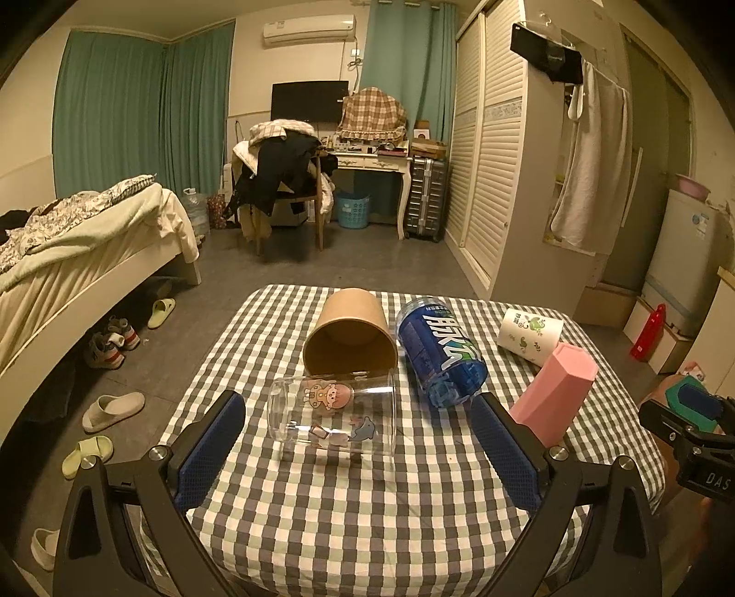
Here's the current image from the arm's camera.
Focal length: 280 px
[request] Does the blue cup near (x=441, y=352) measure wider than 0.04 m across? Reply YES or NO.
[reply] YES
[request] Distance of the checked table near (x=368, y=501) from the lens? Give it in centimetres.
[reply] Maybe 18.1 cm.
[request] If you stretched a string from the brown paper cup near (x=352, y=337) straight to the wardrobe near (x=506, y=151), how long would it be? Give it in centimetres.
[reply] About 151.4 cm.
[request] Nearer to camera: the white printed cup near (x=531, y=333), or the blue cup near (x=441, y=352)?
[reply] The blue cup is nearer.
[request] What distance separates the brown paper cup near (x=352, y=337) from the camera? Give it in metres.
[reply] I'd estimate 0.310 m.
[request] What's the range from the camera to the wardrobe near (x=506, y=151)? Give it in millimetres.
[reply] Looks like 1197 mm.
